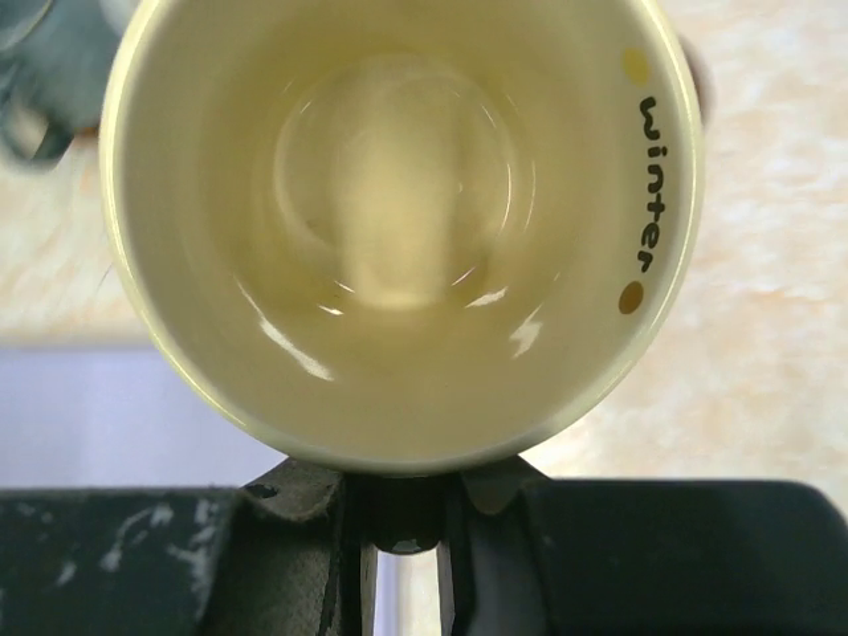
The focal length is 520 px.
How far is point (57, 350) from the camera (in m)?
0.331
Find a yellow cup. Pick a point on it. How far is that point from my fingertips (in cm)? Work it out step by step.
Where the fingertips would meet: at (410, 392), depth ~ 14.9 cm
Yellow cup: at (525, 219), depth ~ 13.2 cm
Forward = object depth - fingertip depth = 13.2 - 14.9 = -1.7 cm
Right of the fingertips ~ 2.9 cm
Down from the fingertips ~ -4.6 cm
Straight-line distance = sqrt(forward**2 + right**2 + down**2) = sqrt((-1.7)**2 + 2.9**2 + (-4.6)**2) = 5.7 cm
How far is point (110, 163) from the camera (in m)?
0.075
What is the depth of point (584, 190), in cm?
11.0
